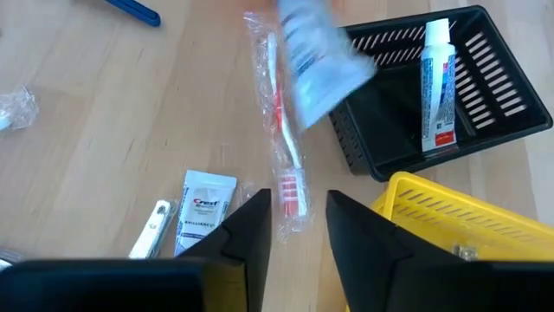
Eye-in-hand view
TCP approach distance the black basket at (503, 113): 12.8 cm
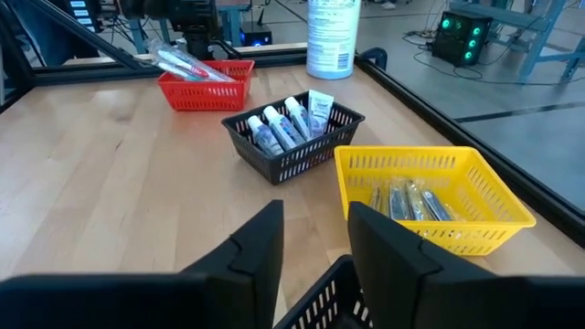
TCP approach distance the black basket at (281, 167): 21.9 cm
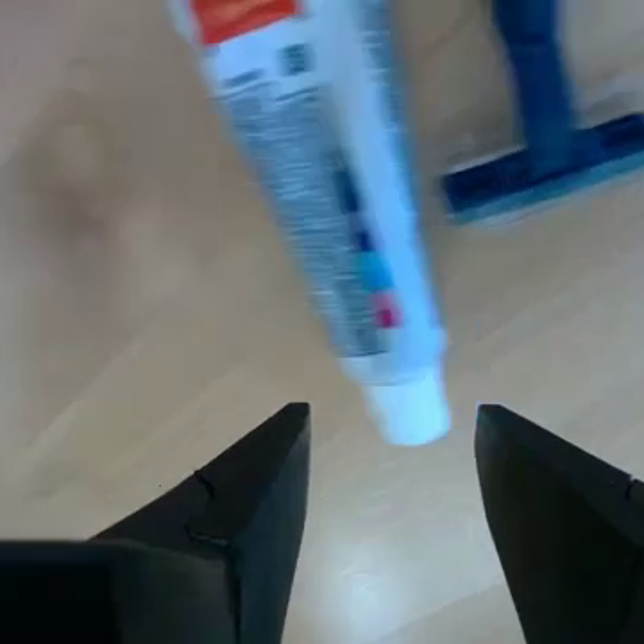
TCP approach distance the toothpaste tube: 1.5 cm
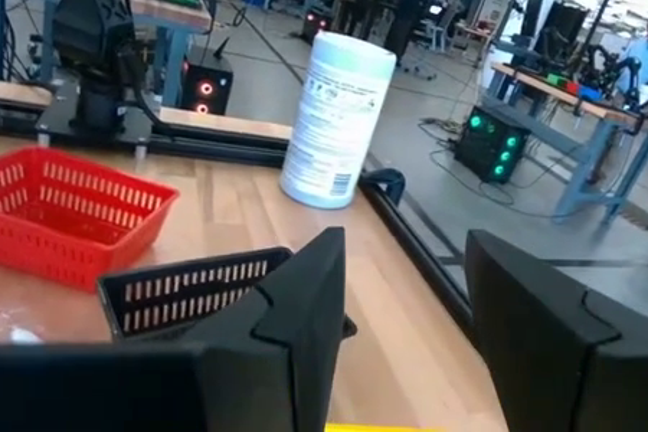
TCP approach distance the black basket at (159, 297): 19.8 cm
